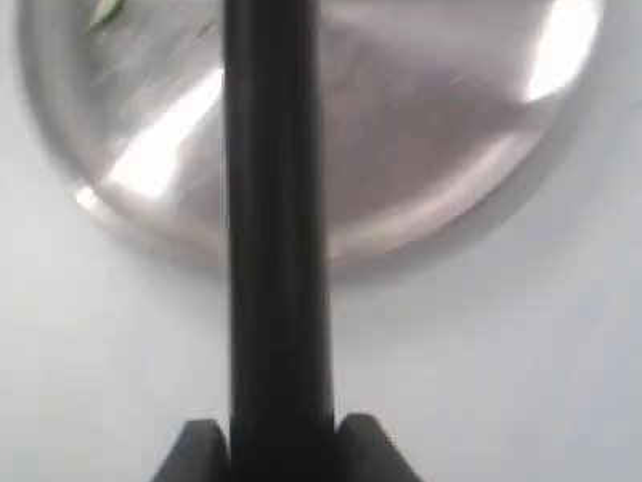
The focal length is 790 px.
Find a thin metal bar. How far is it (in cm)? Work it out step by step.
Pixel: (281, 423)
Edges: (234, 344), (328, 342)
Size in pixels = sqrt((328 - 234)**2 + (344 - 342)**2) = 94 px
Actual size ~ 1.4 cm
Depth = focal length * actual size / size in pixels = 790 * 1.4 / 94 = 11.8 cm
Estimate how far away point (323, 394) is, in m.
0.113
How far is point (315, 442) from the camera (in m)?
0.108
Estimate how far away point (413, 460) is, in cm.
32.7
